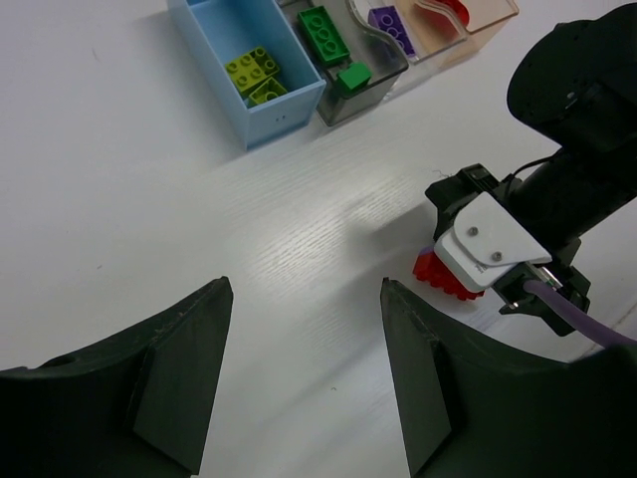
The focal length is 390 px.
**Question:** Without touching the camera, which way should the red brick at (440, 276) be moved sideways so that it's centred horizontally in the frame?
[A] right
[B] left
**Answer:** [B]

**Question:** In image coordinates, must the purple brick at (390, 22) move up or down to reach the red brick at (440, 276)?
[A] up
[B] down
**Answer:** [B]

**Question:** Looking across the image horizontally, which side of the gripper fingers is the purple brick at (390, 22) on?
[A] right
[B] left
**Answer:** [A]

